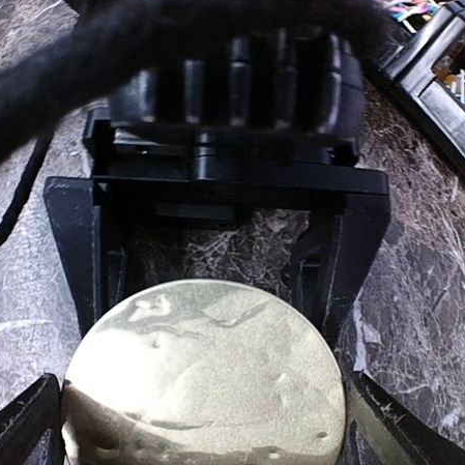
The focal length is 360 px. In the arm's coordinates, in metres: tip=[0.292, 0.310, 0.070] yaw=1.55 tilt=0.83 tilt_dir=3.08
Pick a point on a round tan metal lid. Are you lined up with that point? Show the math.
Round tan metal lid: at (200, 371)
Going straight down, the gripper lands at: (201, 397)
Error right in the image: about -0.001 m
Error up in the image: about 0.008 m
Image right, in the arm's axes = (cos(yaw), sin(yaw)) = (cos(1.55), sin(1.55)) = (0.021, 1.000)
Image up, in the arm's axes = (-sin(yaw), cos(yaw)) = (-1.000, 0.021)
Move = error right * image right + error up * image up = -0.001 * (0.021, 1.000) + 0.008 * (-1.000, 0.021) = (-0.008, -0.001) m
New position = tip + move = (0.292, 0.310) + (-0.008, -0.001) = (0.284, 0.309) m
Length of the move = sqrt((-0.008)^2 + (-0.001)^2) = 0.008 m
Lined up (within 0.02 m)? 0.008 < 0.02, so yes
